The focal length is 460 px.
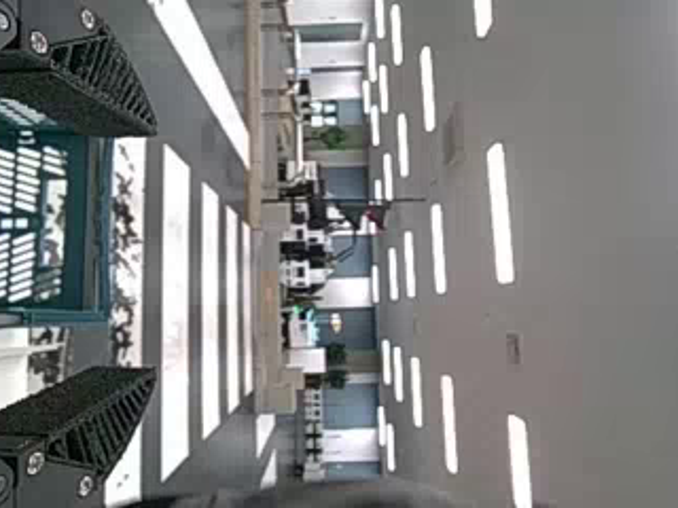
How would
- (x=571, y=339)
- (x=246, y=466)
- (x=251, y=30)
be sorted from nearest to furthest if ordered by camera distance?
(x=571, y=339), (x=246, y=466), (x=251, y=30)

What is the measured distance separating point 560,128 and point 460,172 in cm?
228.4

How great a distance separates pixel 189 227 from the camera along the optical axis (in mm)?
3666

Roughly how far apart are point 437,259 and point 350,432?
8.387 metres

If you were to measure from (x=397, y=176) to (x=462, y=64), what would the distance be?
4496mm

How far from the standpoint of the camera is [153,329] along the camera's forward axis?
283.5 centimetres

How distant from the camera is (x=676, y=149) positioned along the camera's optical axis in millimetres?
2127

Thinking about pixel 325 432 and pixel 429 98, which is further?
pixel 325 432

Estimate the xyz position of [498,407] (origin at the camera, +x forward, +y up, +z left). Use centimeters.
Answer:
(444.1, -146.8, -152.1)

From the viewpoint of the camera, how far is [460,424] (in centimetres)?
576.3

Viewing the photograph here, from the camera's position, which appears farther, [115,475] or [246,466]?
[246,466]

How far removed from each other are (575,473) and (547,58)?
2871mm

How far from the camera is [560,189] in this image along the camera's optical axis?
320.1 centimetres

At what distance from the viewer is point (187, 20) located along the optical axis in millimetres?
3759

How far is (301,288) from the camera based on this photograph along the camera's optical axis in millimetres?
10084

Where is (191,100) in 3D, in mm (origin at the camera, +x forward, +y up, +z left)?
(3826, 1304, 1249)

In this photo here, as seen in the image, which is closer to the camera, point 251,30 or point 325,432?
point 251,30

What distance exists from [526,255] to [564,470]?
1.590m

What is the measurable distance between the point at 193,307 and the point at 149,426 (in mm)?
1141

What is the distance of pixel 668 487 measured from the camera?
88.78 inches

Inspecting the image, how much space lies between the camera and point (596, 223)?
277.9 centimetres

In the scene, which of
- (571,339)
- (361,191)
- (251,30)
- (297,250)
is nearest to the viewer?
(571,339)

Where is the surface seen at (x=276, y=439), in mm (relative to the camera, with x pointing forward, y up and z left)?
(8424, -3421, 1159)
